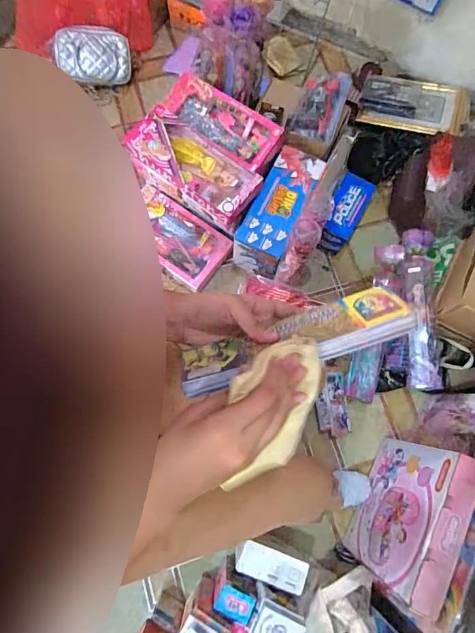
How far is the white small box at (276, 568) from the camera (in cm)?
84.3
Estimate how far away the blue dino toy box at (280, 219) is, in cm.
105.9
